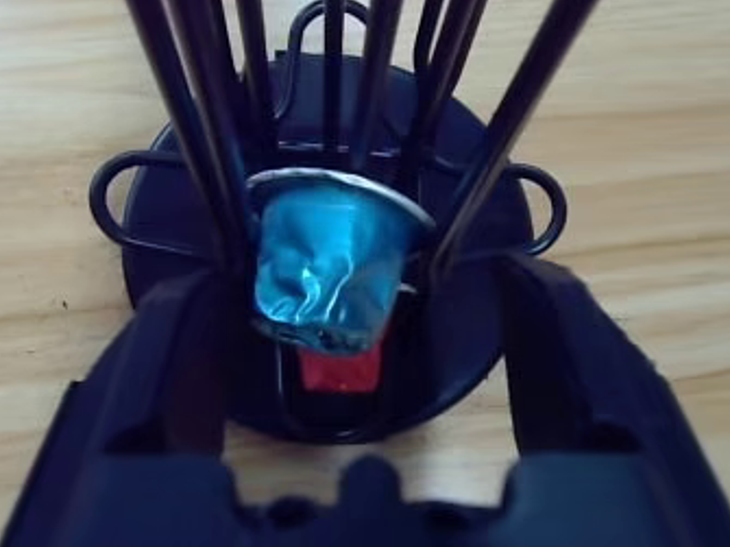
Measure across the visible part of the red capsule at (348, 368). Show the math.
Real size ≈ 1.7 cm
Endpoints: (302, 376), (380, 364)
Size in the image = √((380 - 302)² + (376 - 364)²) = 79 px
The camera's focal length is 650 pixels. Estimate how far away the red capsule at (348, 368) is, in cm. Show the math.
Depth = focal length × real size / size in the image = 650 × 1.7 / 79 = 14.0 cm
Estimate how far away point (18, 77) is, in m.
0.18
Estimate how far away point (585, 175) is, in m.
0.19
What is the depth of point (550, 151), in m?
0.19
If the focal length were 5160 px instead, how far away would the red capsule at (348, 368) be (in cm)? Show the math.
Depth = focal length × real size / size in the image = 5160 × 1.7 / 79 = 111.0 cm
